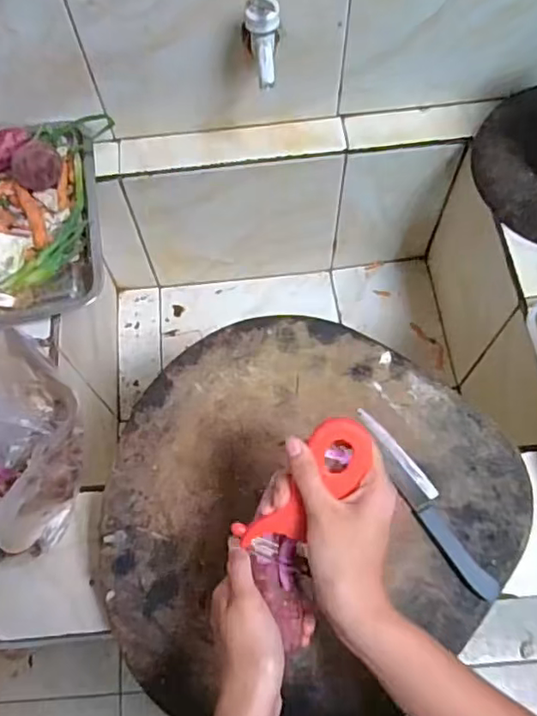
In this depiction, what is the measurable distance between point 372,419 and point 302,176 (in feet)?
1.24

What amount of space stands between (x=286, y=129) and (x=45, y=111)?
30.9 cm

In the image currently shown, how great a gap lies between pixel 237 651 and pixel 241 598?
0.104 feet

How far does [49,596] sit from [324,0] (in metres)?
0.66

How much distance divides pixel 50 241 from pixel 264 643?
1.664ft

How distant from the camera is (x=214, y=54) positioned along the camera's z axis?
67.2cm

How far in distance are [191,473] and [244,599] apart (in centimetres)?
17.2

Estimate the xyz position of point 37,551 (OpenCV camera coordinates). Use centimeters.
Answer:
(-21.9, 18.3, 54.6)

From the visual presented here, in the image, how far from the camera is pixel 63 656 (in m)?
1.23

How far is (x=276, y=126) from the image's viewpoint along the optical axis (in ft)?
2.54

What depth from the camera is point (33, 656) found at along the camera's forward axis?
1228 millimetres

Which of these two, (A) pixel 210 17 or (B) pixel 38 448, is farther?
(A) pixel 210 17

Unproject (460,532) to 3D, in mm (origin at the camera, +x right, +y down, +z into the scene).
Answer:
(163, 149, 512)

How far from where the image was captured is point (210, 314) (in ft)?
3.22

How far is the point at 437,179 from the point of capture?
32.31 inches

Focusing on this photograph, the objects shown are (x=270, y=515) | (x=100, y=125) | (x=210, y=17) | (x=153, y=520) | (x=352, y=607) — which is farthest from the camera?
(x=100, y=125)

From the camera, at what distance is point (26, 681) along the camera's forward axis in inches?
47.43

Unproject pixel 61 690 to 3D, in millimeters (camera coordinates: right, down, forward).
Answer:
(-430, 689, 1207)

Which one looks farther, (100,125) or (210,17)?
(100,125)

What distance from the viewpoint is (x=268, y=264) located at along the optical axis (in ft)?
3.05

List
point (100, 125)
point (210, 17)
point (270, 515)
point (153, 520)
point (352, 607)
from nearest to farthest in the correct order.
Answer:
1. point (352, 607)
2. point (270, 515)
3. point (153, 520)
4. point (210, 17)
5. point (100, 125)

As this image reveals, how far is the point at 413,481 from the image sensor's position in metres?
0.52

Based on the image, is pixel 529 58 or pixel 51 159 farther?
pixel 529 58
